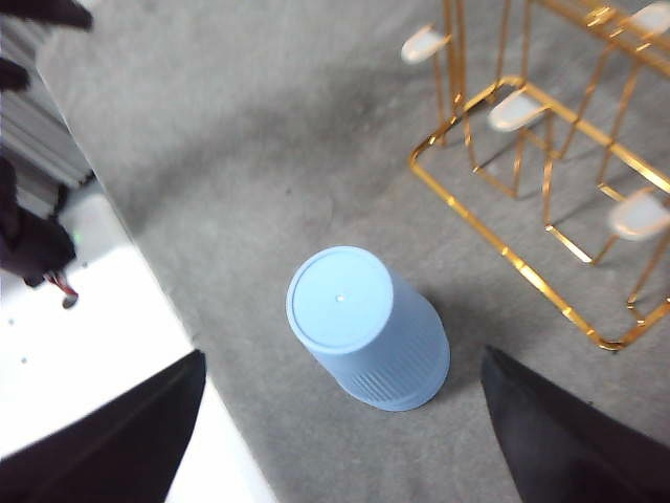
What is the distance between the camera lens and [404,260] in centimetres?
39.6

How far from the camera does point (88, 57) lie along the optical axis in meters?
0.640

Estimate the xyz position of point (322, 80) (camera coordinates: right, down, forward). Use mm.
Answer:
(-22, -181, 505)

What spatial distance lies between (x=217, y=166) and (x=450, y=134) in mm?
240

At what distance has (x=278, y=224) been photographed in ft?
1.461

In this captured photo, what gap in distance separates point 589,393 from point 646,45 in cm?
21.7

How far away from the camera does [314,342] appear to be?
0.755 ft

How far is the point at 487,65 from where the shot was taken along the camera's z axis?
0.455m

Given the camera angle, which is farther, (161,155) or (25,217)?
(161,155)

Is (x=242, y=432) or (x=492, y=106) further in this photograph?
(x=492, y=106)

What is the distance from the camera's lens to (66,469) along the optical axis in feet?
0.234

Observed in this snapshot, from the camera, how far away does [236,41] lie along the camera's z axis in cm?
57.0

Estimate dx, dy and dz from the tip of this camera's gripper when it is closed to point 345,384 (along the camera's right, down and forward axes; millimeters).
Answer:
(1, 48, 149)

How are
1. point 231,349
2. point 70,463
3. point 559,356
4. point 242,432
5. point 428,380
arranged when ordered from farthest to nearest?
point 231,349, point 242,432, point 559,356, point 428,380, point 70,463

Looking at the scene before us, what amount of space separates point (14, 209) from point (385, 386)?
386mm

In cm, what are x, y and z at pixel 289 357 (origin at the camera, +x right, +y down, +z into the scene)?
(-4.4, 8.9, 38.9)

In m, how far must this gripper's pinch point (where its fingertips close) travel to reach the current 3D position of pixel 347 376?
0.138

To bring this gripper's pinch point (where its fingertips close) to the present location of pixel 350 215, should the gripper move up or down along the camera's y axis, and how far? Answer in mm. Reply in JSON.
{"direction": "up", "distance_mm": 61}

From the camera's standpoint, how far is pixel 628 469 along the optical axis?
0.070 meters

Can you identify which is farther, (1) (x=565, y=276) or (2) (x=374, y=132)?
(2) (x=374, y=132)

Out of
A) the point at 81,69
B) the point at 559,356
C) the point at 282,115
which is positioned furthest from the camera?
the point at 81,69

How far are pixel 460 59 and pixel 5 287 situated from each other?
51.4 centimetres

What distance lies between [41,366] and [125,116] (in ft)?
0.970

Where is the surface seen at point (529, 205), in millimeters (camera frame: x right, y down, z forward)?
(152, -36, 387)

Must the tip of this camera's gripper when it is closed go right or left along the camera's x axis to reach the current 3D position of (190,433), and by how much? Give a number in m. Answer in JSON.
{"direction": "left", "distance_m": 0.037}

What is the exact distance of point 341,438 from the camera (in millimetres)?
352

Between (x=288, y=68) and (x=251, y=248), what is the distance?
0.219 metres
